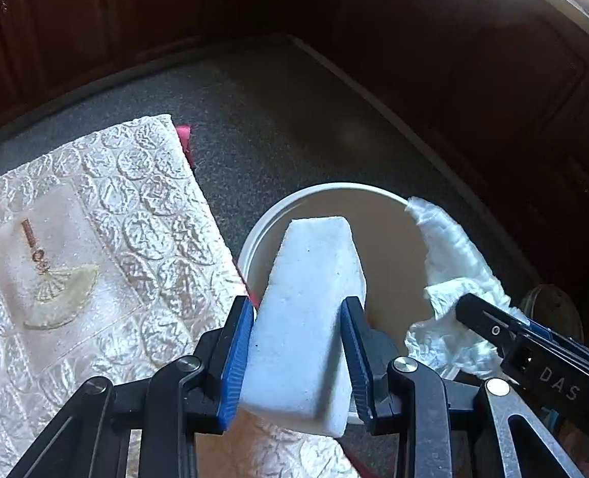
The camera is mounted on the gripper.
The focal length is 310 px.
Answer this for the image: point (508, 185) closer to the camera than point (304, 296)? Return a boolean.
false
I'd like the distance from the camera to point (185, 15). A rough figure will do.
98 cm
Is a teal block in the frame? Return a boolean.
false
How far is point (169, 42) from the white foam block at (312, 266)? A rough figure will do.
134 cm
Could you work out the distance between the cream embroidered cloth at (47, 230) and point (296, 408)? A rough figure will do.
23 cm
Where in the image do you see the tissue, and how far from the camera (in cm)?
(455, 266), 20 cm
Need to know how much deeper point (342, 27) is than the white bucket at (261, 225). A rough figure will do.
76 cm
